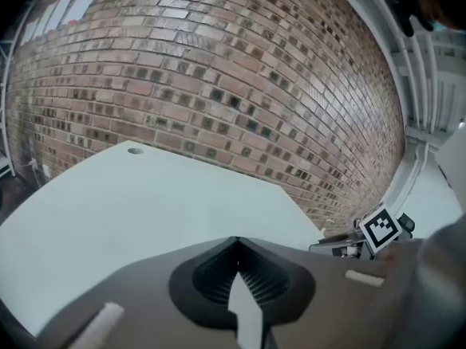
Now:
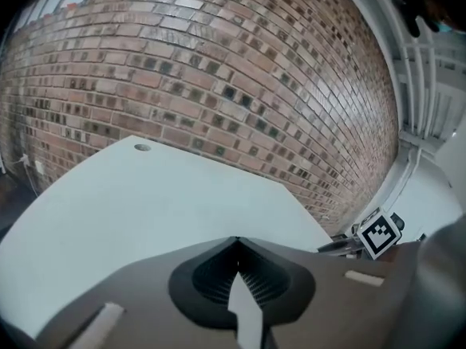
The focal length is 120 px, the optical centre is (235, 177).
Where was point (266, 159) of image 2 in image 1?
[261, 160]
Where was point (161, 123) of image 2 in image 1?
[154, 128]
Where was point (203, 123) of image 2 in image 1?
[193, 127]
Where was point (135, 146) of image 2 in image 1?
[128, 150]
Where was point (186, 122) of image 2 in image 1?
[177, 126]
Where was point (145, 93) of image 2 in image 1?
[139, 101]
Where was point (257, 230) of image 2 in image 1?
[236, 231]
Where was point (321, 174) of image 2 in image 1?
[323, 174]
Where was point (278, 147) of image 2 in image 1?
[273, 147]
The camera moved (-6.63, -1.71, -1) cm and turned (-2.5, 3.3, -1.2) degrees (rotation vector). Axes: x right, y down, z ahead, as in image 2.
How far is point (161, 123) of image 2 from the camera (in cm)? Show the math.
Match in image 1: (154, 128)
Lens distortion: too large to triangulate
Depth ≈ 40.7 cm
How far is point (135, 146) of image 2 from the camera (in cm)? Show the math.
Match in image 1: (128, 150)
Lens distortion: too large to triangulate
Depth ≈ 33.0 cm
